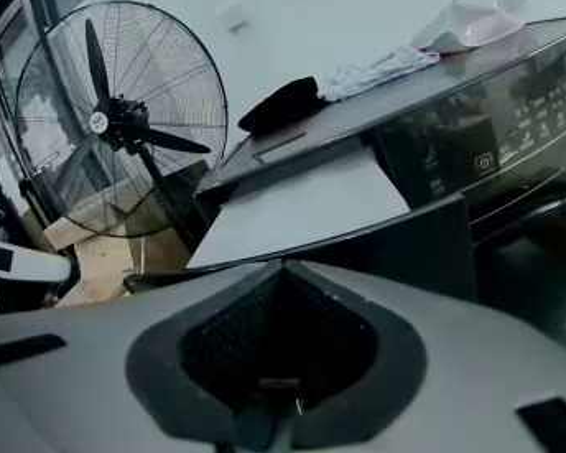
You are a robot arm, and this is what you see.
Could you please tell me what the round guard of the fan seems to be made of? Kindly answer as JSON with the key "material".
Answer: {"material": "metal wire"}
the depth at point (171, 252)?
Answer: 1317 millimetres
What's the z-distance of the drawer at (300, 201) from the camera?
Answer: 217 millimetres
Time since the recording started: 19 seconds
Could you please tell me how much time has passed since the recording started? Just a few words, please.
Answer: 19 seconds
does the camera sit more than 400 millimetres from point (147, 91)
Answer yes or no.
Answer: Yes
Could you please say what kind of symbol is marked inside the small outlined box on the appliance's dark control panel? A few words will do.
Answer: A power symbol
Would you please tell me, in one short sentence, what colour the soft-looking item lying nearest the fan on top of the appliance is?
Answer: It is black.
